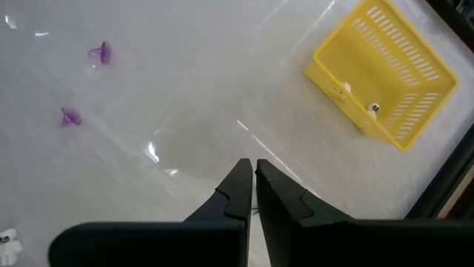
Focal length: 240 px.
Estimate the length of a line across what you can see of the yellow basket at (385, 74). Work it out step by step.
Physical size ≈ 15.7 cm
Edges: (337, 27), (429, 121)
Apparent size = √((429 - 337)² + (121 - 27)²) = 132 px
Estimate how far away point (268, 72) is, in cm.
30.1
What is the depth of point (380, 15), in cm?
28.0
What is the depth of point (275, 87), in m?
0.30
